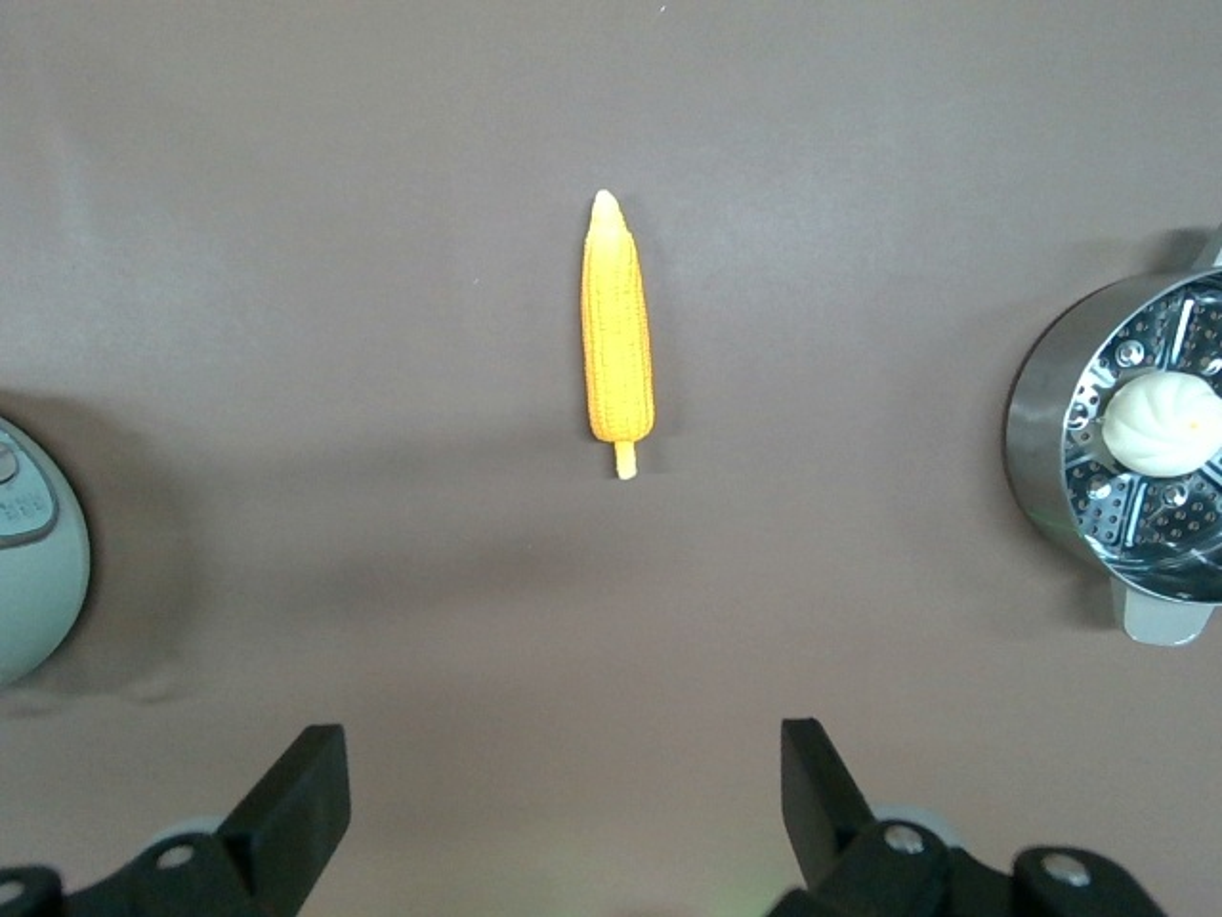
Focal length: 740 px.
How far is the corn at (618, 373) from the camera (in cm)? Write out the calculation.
Physical size ~ 21.2 cm
Edges: (603, 190), (627, 477)
Apparent size = sqrt((627 - 603)**2 + (477 - 190)**2) = 288 px
Distance from the camera = focal length * physical size / apparent size = 740 * 21.2 / 288 = 54.5 cm
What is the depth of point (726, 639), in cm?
61.4
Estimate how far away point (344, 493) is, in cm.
59.6
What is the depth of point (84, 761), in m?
0.643
